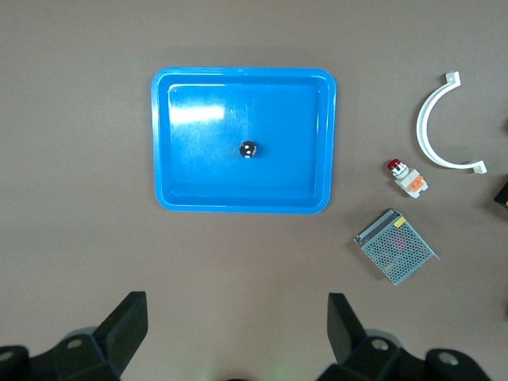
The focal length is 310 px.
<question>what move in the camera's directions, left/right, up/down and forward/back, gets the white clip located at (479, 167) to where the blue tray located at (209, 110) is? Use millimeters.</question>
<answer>left by 507 millimeters; up by 108 millimeters; forward by 14 millimeters</answer>
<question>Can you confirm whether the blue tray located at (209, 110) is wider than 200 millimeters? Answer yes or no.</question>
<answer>yes</answer>
